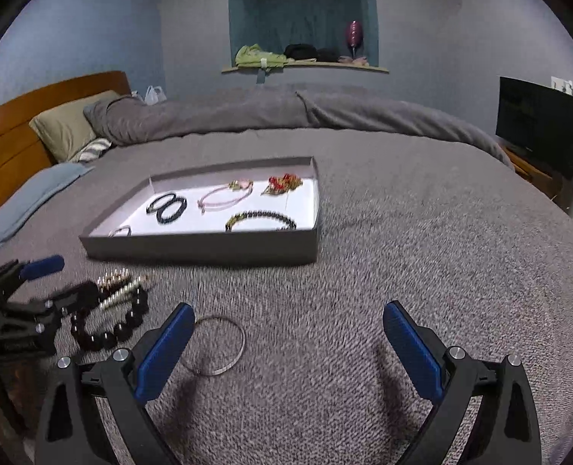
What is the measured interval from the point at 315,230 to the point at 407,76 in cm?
251.6

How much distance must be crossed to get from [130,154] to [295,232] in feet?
2.756

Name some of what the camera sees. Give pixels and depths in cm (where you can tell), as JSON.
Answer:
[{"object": "dark TV", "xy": [536, 131]}, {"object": "grey tray", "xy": [198, 250], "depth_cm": 19.3}, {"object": "grey blanket", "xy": [403, 257], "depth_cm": 18.9}, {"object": "wooden headboard", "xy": [15, 117]}, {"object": "thin metal bangle", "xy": [221, 345]}, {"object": "dark wooden bead bracelet", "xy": [110, 333]}]

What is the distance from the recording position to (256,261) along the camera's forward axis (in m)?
0.194

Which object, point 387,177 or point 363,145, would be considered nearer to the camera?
point 387,177

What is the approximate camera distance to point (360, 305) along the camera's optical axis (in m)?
0.151

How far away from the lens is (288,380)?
0.111 meters

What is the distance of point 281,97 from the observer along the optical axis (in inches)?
29.10

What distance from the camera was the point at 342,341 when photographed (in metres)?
0.129

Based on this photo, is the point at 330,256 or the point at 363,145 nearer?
the point at 330,256

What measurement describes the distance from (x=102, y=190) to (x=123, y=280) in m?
0.422

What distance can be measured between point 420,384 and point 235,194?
30.9 centimetres

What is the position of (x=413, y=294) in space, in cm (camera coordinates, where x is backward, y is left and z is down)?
(-15.3, -9.5, 4.6)

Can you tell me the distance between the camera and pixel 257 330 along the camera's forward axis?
0.142 metres

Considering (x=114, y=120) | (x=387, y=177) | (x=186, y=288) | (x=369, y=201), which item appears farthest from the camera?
(x=114, y=120)

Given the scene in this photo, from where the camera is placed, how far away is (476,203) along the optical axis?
0.880 feet

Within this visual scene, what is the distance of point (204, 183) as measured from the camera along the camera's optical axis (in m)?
0.362

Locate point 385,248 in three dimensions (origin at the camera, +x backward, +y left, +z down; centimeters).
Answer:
(-20.1, -9.0, 1.4)
